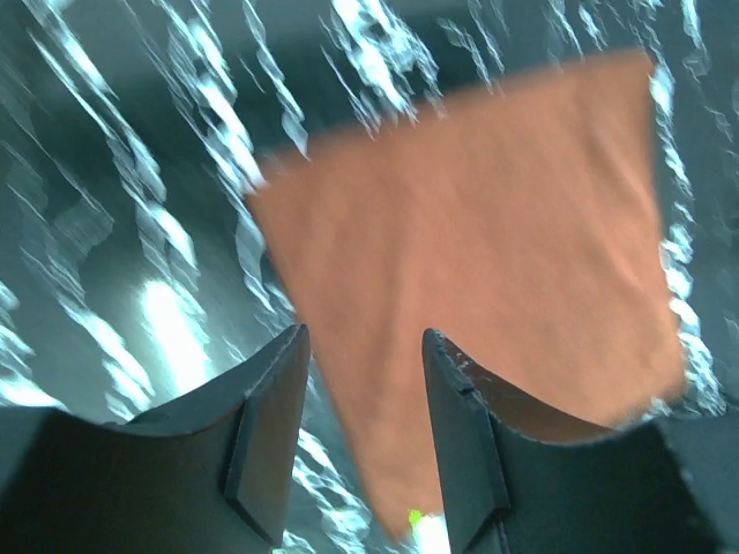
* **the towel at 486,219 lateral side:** right
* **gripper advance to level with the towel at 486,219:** 15.9 cm
